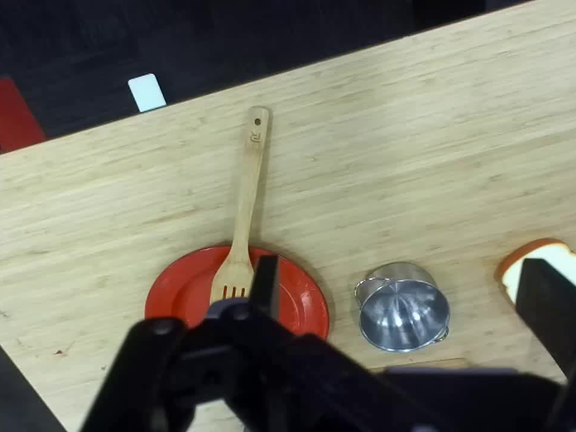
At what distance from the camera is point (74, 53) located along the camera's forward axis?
1.258m

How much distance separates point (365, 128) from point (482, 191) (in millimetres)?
176

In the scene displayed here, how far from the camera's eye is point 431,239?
0.586m

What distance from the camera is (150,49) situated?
1.247m

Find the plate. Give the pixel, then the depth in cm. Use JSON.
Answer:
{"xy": [303, 300], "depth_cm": 62.8}

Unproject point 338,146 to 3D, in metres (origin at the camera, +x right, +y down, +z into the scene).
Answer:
(0.062, -0.085, 0.538)

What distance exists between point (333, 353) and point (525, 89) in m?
0.515

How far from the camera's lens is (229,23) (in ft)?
3.967

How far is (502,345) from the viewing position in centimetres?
66.3

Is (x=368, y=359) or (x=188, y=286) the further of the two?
(x=368, y=359)

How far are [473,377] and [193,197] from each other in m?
0.514

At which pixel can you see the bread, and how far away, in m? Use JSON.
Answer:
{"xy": [563, 259], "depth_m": 0.550}

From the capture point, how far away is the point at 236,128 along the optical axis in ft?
1.745

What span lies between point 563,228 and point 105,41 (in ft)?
3.944

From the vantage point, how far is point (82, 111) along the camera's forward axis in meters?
1.344

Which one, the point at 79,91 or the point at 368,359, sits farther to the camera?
the point at 79,91

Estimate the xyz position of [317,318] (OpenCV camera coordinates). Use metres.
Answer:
(0.043, 0.148, 0.633)

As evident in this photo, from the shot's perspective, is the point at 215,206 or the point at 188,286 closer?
the point at 215,206

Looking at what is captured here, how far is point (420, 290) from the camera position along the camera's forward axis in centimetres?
57.9
